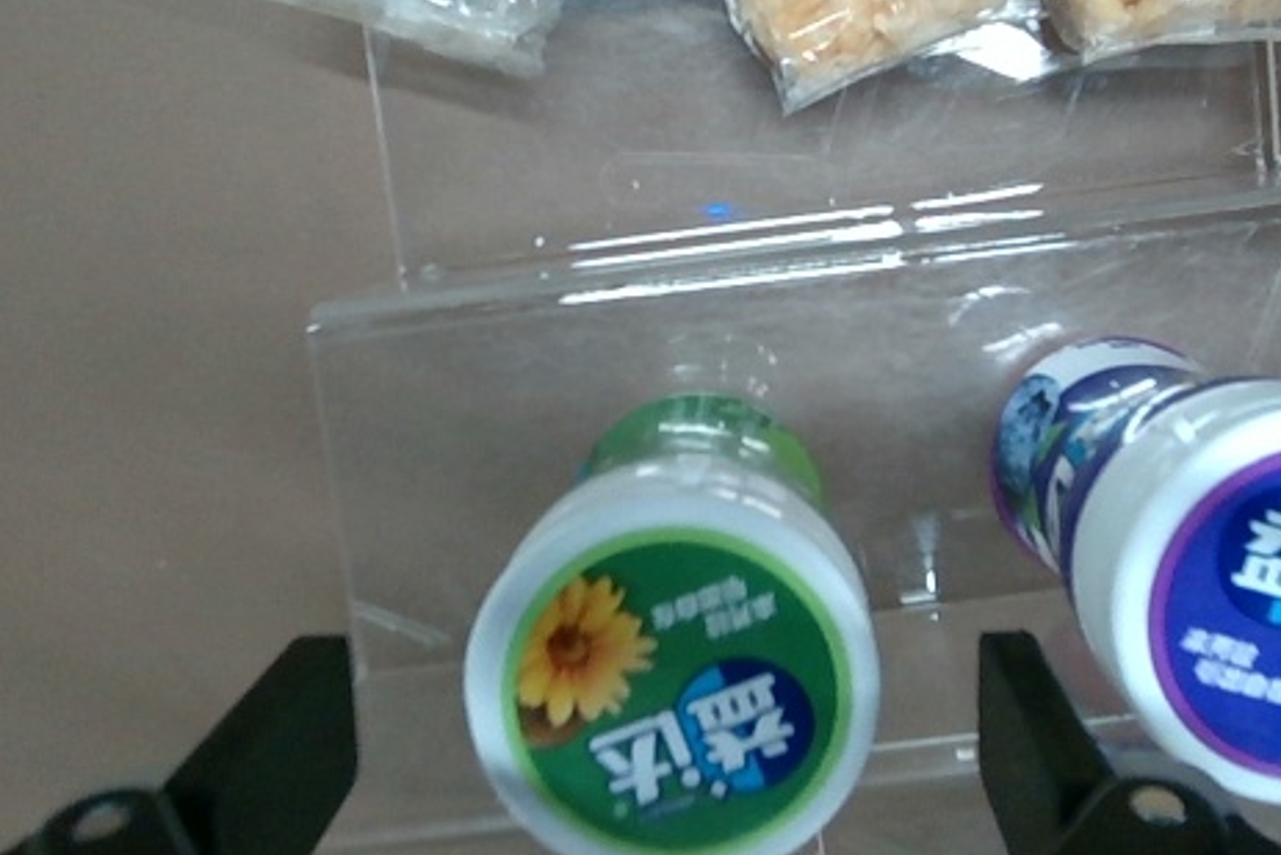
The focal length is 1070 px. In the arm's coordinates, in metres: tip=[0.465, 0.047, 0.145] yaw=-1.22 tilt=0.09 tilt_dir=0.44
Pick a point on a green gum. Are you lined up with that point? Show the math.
Green gum: pixel (668, 668)
Going straight down, the gripper lands at: (675, 644)
Error right in the image ≈ 0.000 m
Error up in the image ≈ 0.003 m
Image right, in the arm's axes = (cos(yaw), sin(yaw)) = (cos(-1.22), sin(-1.22)) = (0.344, -0.939)
Image up, in the arm's axes = (-sin(yaw), cos(yaw)) = (0.939, 0.344)
Move = error right * image right + error up * image up = 0.000 * (0.344, -0.939) + 0.003 * (0.939, 0.344) = (0.003, 0.001) m
New position = tip + move = (0.465, 0.047) + (0.003, 0.001) = (0.468, 0.048) m
Distance to move = sqrt(0.003^2 + 0.001^2) = 0.003 m
Lined up (within 0.02 m)? 0.003 < 0.02, so yes
